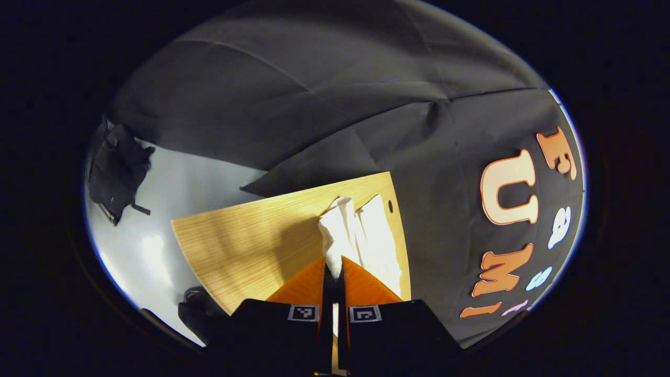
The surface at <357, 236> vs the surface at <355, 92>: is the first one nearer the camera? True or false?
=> True.
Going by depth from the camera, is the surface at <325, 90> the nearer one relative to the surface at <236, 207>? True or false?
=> False.
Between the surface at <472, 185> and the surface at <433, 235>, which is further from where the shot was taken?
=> The surface at <433, 235>.
